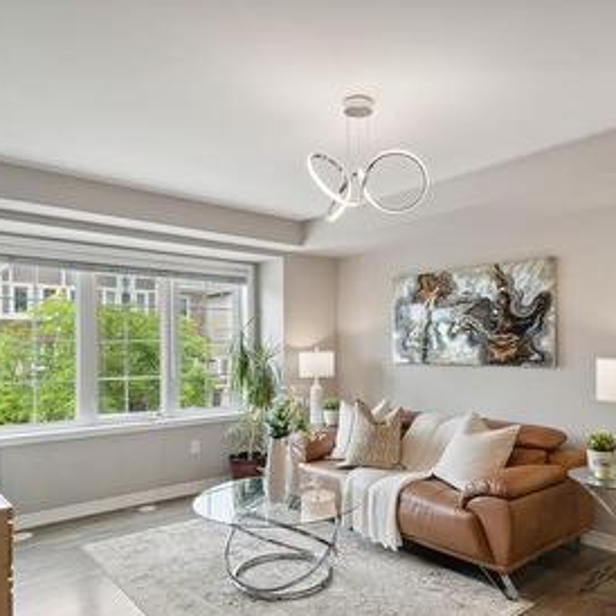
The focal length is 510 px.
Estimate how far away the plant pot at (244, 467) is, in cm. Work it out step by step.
Edge pixels: (229, 465), (265, 465)
True size ≈ 33.3 cm
Size in pixels = 265 - 229 = 36 px
Depth = focal length · true size / size in pixels = 510 · 33.3 / 36 = 471.8 cm
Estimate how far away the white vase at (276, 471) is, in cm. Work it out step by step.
Edge pixels: (276, 438), (275, 503)
True size ≈ 37.6 cm
Size in pixels = √((276 - 275)² + (503 - 438)²) = 65 px
Depth = focal length · true size / size in pixels = 510 · 37.6 / 65 = 295.0 cm
